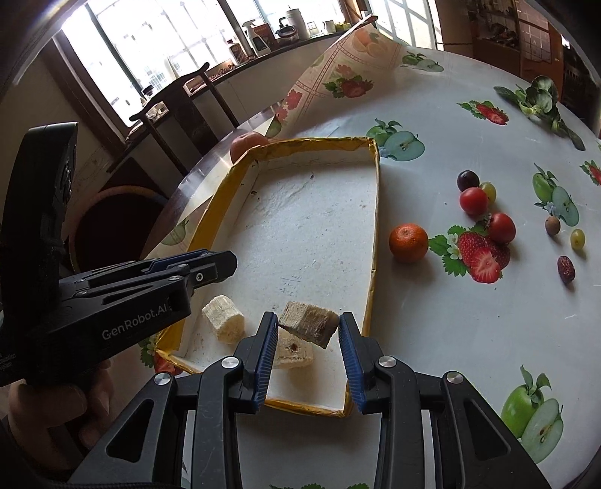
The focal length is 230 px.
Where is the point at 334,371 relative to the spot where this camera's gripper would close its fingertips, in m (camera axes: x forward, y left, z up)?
(0.039, -0.021, -0.053)

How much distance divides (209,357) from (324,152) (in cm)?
28.7

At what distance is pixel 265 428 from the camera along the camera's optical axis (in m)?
0.156

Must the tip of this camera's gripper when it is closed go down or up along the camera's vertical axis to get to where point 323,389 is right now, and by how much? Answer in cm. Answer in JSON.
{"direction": "down", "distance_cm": 6.7}

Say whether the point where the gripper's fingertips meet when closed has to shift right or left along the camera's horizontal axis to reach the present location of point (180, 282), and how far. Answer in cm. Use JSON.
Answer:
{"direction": "left", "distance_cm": 5.4}

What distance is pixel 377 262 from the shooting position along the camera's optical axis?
21.0 cm

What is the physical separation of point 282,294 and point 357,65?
463mm

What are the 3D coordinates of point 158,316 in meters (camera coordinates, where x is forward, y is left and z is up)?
(0.076, 0.058, -0.023)

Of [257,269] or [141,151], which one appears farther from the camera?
[141,151]

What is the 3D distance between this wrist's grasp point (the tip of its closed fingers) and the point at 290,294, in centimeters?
9.0

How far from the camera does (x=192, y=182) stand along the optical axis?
1.670 ft

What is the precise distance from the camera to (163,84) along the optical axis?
0.742 meters

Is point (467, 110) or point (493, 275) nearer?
point (493, 275)

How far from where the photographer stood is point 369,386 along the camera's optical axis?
0.072 m

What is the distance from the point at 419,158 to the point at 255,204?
0.750ft

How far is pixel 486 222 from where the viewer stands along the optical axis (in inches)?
7.48

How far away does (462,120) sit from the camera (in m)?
0.242

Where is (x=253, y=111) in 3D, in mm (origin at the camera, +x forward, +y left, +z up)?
(1102, 302, 840)

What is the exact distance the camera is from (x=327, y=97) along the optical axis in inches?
14.15

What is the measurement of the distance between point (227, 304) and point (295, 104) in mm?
370

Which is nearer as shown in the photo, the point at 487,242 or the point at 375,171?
the point at 487,242

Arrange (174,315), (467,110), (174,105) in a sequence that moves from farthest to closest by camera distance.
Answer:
1. (174,105)
2. (467,110)
3. (174,315)

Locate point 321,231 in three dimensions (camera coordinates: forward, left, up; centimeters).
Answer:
(24.7, -1.6, 2.9)

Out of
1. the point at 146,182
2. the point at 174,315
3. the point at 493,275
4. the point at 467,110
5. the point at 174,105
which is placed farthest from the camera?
the point at 146,182

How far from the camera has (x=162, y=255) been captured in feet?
0.901

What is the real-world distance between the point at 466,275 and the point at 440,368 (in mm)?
86

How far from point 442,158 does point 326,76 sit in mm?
282
